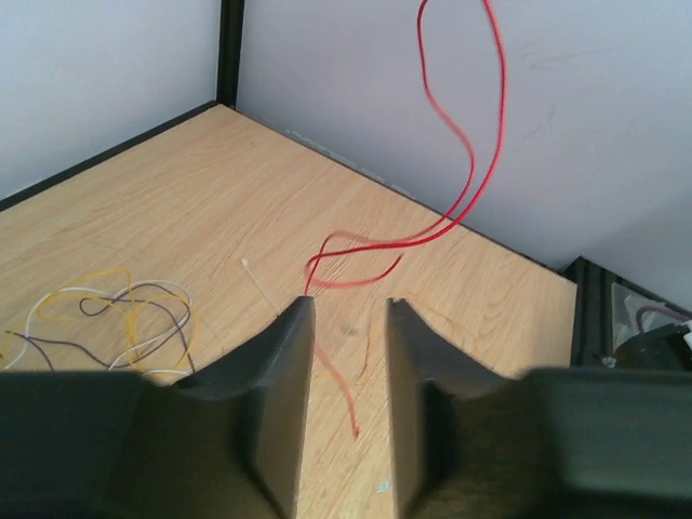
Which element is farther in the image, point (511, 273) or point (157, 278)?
point (511, 273)

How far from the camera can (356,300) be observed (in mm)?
546

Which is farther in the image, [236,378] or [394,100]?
[394,100]

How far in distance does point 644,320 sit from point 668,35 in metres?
0.402

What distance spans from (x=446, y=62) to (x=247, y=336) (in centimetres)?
50.2

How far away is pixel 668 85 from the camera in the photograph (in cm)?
54.8

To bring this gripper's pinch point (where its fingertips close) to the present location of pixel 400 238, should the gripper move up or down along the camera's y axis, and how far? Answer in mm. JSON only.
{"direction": "up", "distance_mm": 52}

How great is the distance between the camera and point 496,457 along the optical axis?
0.044 m

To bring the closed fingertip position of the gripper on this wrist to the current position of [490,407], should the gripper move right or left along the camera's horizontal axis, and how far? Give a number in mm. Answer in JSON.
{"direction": "right", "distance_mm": 21}

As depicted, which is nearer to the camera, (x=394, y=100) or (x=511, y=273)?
(x=511, y=273)

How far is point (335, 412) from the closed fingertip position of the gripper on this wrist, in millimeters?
319

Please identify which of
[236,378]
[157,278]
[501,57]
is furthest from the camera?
[501,57]

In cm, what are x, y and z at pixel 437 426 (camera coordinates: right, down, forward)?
(1.2, 2.2, 5.6)

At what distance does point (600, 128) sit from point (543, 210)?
0.514 feet

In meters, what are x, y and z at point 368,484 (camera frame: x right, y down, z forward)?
(0.020, 0.211, 0.396)

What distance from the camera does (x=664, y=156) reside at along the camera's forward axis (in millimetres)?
596

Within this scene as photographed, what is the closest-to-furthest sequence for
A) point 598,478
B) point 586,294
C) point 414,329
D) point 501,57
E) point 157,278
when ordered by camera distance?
point 598,478
point 414,329
point 157,278
point 501,57
point 586,294

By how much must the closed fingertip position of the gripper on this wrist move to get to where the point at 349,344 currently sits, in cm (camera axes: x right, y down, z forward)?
(1.0, 8.0, 34.8)

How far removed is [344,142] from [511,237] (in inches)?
14.12

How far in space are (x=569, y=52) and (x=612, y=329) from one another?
1.314ft

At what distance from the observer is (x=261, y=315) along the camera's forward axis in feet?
1.622

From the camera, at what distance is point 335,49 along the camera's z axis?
705mm

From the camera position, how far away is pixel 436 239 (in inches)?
26.38

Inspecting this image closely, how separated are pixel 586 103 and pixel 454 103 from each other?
189 millimetres

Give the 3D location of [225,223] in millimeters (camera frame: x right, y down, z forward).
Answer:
(-166, -51, 580)

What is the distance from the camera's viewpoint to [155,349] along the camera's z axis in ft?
1.398

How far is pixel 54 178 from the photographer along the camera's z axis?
57.7 centimetres
